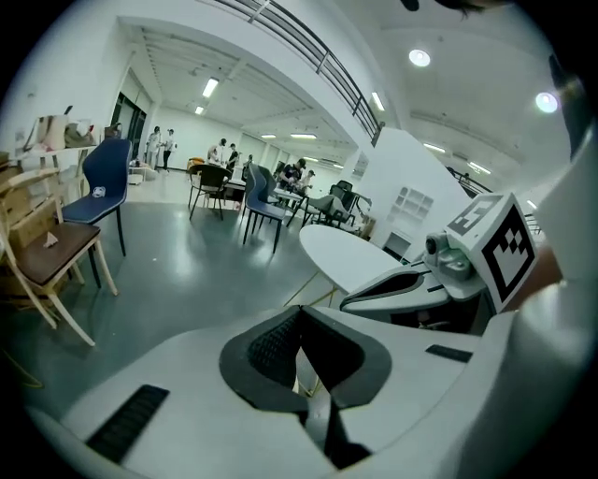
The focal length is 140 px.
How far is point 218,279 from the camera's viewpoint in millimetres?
963

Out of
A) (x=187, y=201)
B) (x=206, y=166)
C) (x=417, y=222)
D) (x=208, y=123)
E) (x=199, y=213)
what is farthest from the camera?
(x=208, y=123)

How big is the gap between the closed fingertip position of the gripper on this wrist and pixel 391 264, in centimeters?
56.3

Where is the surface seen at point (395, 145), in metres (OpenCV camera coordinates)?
(3.071, -2.812, 3.450)

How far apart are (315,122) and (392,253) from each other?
176.35 inches

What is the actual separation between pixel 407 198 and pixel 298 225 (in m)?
3.250

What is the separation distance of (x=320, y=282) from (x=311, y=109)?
3.879m

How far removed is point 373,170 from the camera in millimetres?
4029

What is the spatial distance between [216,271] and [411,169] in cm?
501.1

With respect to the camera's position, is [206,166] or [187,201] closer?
[206,166]

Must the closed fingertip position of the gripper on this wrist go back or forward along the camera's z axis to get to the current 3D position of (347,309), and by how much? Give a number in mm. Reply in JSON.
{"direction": "forward", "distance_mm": 21}

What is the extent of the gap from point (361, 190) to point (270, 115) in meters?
3.896

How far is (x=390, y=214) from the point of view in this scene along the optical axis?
3.705m

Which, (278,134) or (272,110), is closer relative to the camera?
(272,110)

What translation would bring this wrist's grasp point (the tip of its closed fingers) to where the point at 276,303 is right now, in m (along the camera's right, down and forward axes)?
(-0.168, 0.455, 0.868)

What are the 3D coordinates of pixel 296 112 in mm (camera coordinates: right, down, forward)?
(-27, -3355, 3147)

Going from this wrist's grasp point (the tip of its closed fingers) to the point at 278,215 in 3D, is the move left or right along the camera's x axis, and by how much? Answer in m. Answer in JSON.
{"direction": "left", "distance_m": 0.201}

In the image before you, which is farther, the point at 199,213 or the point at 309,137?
the point at 309,137

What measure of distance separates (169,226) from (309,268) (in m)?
1.649

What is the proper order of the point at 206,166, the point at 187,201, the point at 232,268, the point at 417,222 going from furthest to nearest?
the point at 417,222
the point at 187,201
the point at 206,166
the point at 232,268

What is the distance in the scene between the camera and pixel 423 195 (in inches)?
118.67

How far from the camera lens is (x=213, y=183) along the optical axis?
151.6 cm

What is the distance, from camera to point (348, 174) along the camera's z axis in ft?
12.603

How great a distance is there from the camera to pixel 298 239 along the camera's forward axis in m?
2.188

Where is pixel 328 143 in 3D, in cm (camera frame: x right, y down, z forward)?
(110.8, -330.2, 450.6)

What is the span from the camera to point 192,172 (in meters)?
1.374

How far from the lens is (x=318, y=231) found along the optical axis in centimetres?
53.2
